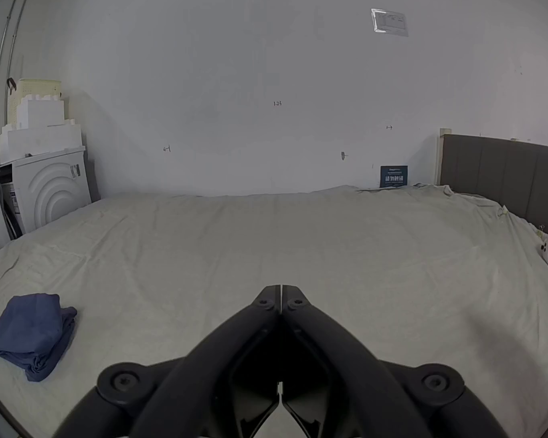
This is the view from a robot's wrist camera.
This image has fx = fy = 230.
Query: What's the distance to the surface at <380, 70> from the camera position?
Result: roughly 0.947 m
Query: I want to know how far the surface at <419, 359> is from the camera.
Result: roughly 0.258 m
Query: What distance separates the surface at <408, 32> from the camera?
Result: roughly 0.835 m
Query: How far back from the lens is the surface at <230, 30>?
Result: roughly 0.902 m
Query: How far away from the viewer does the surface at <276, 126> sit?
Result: roughly 1.096 m
